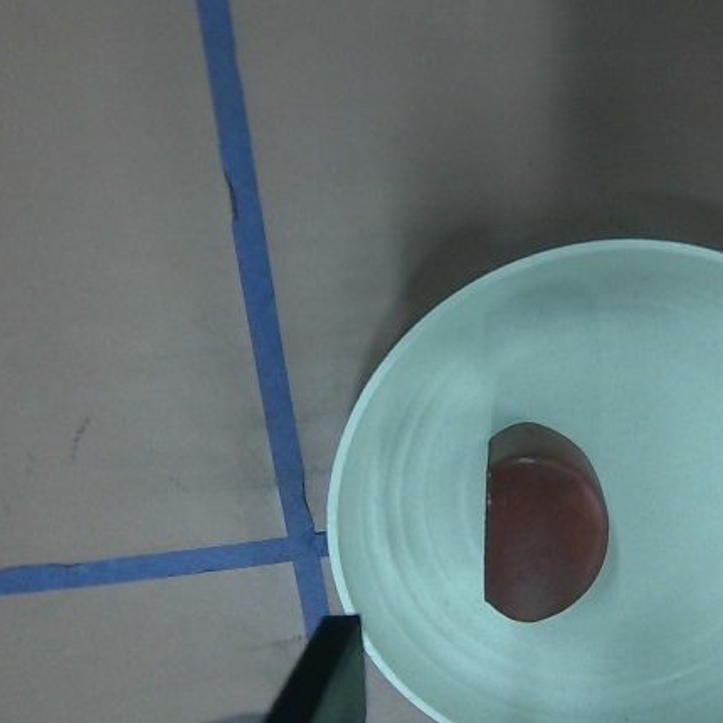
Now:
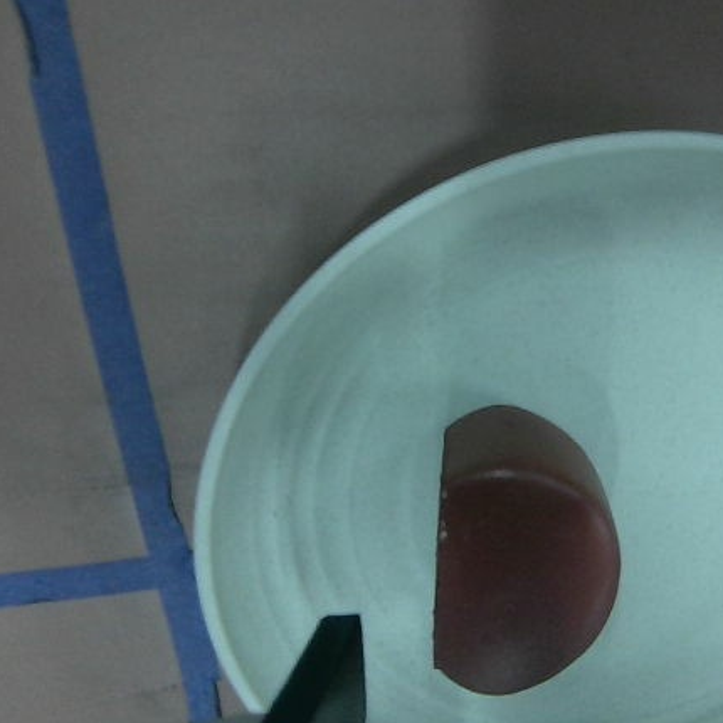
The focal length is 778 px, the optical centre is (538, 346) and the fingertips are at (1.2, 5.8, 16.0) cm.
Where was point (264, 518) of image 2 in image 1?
[369, 505]
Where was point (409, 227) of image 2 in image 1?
[463, 305]
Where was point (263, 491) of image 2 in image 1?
[368, 486]
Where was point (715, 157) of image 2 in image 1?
[661, 254]
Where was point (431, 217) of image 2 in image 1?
[477, 298]
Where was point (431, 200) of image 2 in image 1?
[477, 286]
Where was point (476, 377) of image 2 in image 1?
[509, 404]
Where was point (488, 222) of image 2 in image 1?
[514, 300]
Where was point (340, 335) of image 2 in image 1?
[419, 377]
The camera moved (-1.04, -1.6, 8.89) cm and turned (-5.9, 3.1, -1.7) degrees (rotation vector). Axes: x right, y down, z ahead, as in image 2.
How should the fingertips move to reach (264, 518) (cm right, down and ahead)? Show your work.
In image 1: (369, 505)
Lens distortion: small
With the camera's turn undone = (369, 505) rotated by (5.9, -3.1, 1.7) degrees = (324, 419)
Disparity in y = 419 - 518 = -99 px
Pixels from centre = 419 - 346 = 73 px
Depth = (focal length * move down - pixels from centre * move ahead) / disparity = (778 * (-1.6) - 73 * 8.89) / (-99) = (-1244.8 - 648.97) / (-99) = -1893.77 / (-99) = 19.1 cm
Right of the camera = (x - centre x) * depth / focal length = (264 - 538) * 19.1 / 778 = -6.7 cm
Down from the camera = (y - centre y) * depth / focal length = (518 - 346) * 19.1 / 778 = 4.2 cm
From the fingertips = (right, down, depth) - fingertips = (-6.7, 4.2, 19.1) - (1.2, 5.8, 16.0) = (-7.9, -1.6, 3.1) cm
Between the fingers? no
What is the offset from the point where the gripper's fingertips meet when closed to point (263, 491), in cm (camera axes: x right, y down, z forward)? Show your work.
In image 1: (368, 486)
Lens distortion: small
With the camera's turn undone = (368, 486) rotated by (5.9, -3.1, 1.7) degrees = (323, 400)
Disparity in y = 400 - 491 = -91 px
Pixels from centre = 400 - 346 = 54 px
Depth = (focal length * move down - pixels from centre * move ahead) / disparity = (778 * (-1.6) - 54 * 8.89) / (-91) = (-1244.8 - 480.06) / (-91) = -1724.86 / (-91) = 19.0 cm
Right of the camera = (x - centre x) * depth / focal length = (263 - 538) * 19.0 / 778 = -6.7 cm
Down from the camera = (y - centre y) * depth / focal length = (491 - 346) * 19.0 / 778 = 3.5 cm
From the fingertips = (right, down, depth) - fingertips = (-6.7, 3.5, 19.0) - (1.2, 5.8, 16.0) = (-7.9, -2.3, 3.0) cm
Between the fingers? no
